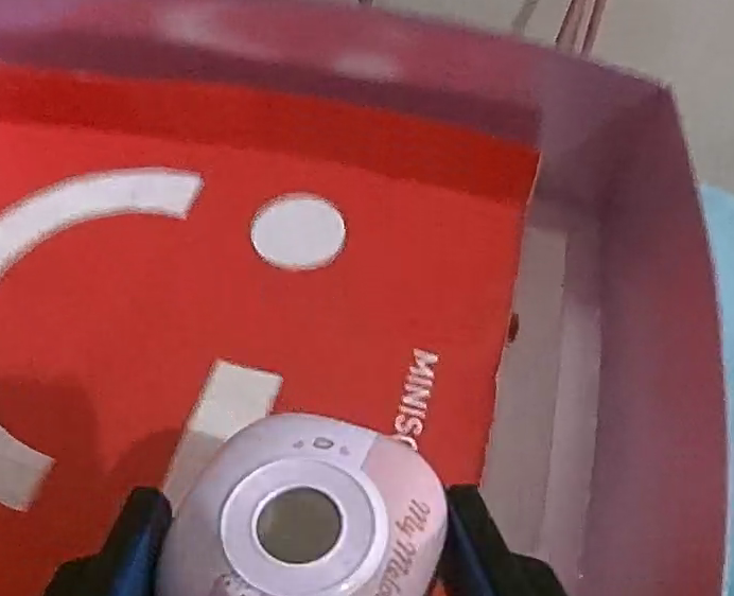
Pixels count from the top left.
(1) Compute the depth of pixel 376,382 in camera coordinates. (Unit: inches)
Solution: 7.6 in
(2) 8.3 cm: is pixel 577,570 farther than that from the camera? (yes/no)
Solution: Yes
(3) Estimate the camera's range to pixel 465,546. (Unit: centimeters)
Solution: 9.8 cm
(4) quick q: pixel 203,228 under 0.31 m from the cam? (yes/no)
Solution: Yes
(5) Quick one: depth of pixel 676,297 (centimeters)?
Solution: 16.2 cm
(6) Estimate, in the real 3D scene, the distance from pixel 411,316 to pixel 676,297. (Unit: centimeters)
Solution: 8.4 cm
